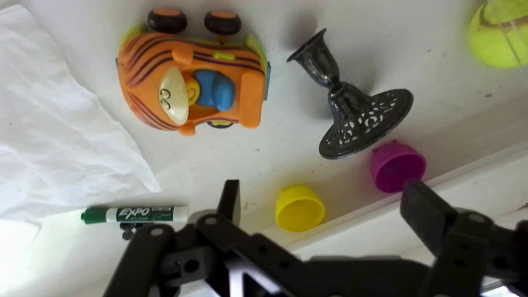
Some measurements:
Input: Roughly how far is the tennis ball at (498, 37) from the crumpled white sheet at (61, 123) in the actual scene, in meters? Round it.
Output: About 0.39 m
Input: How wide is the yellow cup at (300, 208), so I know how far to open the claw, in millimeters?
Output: About 59 mm
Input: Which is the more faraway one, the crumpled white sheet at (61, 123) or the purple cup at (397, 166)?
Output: The purple cup
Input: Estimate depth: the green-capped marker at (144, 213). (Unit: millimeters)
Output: About 364 mm
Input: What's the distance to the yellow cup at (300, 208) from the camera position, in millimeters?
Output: About 362 mm
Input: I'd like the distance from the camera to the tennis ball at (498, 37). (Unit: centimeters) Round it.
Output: About 25 cm
